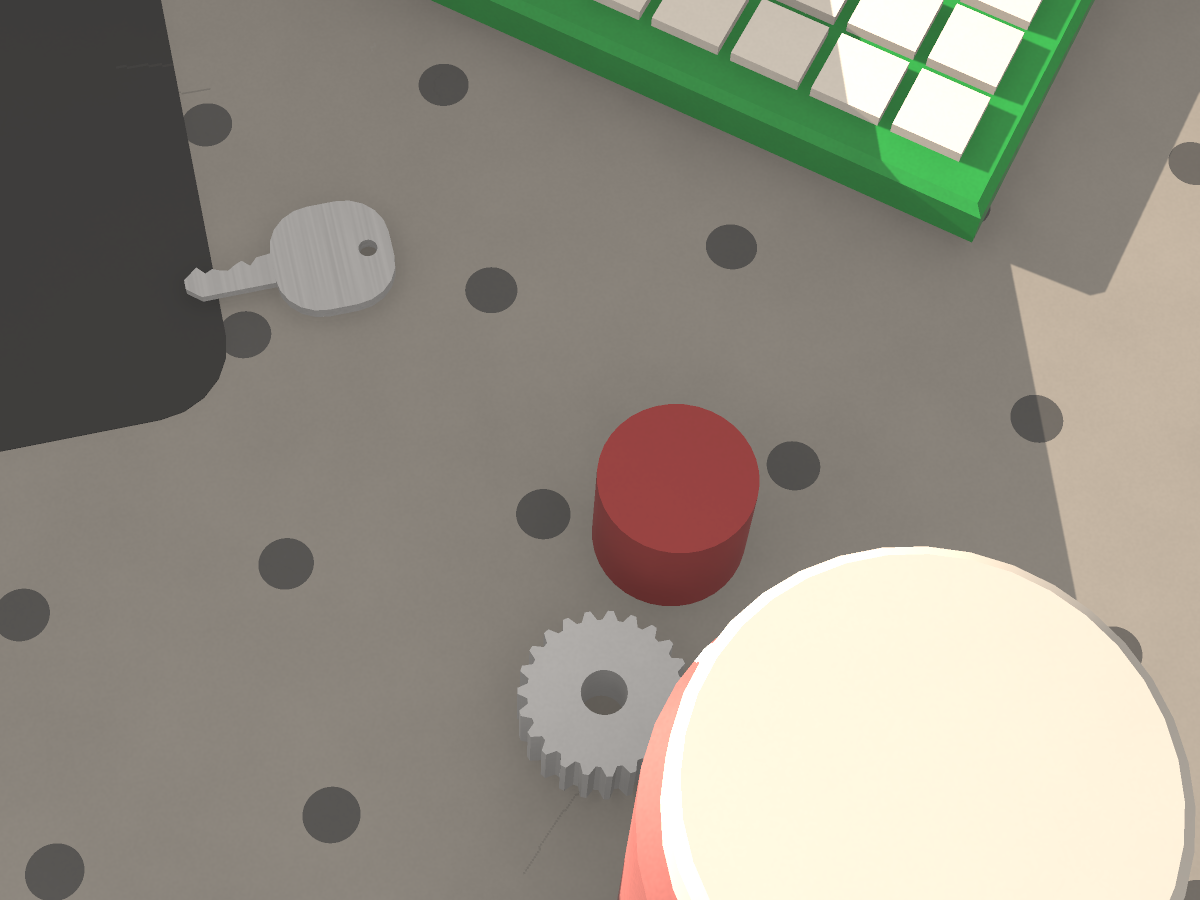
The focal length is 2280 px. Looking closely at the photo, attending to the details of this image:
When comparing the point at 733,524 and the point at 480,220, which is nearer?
the point at 733,524

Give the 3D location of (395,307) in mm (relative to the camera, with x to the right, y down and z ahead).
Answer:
(-43, -30, 481)

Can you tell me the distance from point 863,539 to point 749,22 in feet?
0.38

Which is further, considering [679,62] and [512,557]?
[679,62]

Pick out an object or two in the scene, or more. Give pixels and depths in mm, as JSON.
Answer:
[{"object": "key", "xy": [314, 262], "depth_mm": 481}, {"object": "cap", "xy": [673, 504], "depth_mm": 433}]

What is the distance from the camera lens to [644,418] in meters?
0.44

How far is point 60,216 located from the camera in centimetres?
48.7

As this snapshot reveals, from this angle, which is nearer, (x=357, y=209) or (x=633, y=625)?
(x=633, y=625)

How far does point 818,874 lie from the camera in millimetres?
308

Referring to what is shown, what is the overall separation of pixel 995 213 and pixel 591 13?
0.10 meters

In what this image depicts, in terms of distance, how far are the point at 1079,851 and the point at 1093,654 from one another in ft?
0.09

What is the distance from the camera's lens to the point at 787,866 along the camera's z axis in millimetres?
308

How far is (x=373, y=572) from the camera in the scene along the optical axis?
45.6cm

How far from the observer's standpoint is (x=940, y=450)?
1.546 ft

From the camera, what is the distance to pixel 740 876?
1.008 feet

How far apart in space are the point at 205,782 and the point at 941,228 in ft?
0.64

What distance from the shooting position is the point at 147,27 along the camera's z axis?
1.664 feet

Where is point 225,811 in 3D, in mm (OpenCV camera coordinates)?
(-71, 69, 435)
